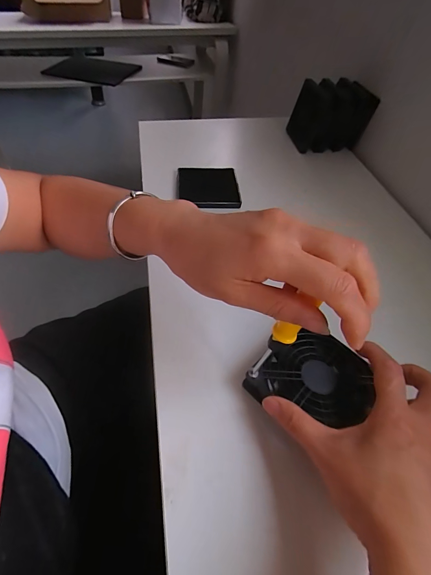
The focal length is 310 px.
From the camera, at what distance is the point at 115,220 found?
253 mm

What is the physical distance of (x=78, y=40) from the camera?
1.099 metres

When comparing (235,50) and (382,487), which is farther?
(235,50)

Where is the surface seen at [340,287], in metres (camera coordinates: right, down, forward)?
(0.063, -0.001, 0.168)

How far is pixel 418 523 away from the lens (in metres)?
0.187

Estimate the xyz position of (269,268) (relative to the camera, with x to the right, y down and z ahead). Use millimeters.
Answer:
(29, -12, 177)

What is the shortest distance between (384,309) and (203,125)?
1.660ft

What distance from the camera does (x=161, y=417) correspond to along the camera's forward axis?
28.7cm

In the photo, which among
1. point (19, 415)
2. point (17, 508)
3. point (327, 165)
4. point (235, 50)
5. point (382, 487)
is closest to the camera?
point (382, 487)

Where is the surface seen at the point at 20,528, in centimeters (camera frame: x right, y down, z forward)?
(-18.7, 22.8, 29.2)

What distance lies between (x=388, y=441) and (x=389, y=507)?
41 millimetres

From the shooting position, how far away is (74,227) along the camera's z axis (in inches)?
11.45

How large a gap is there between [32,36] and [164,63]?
23.13 inches

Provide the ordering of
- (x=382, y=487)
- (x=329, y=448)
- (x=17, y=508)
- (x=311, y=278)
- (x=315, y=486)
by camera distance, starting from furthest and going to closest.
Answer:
(x=17, y=508) > (x=315, y=486) > (x=329, y=448) > (x=382, y=487) > (x=311, y=278)

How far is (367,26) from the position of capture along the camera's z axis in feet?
3.829

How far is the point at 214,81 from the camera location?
1357mm

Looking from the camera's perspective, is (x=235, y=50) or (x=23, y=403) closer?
(x=23, y=403)

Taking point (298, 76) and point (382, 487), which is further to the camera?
point (298, 76)

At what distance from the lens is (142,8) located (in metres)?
1.138

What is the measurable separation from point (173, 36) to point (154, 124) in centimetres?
93.8

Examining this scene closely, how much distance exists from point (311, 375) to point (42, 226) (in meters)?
0.304

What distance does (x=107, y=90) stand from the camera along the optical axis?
2.226 m

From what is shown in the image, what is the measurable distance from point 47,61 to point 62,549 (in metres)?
1.720
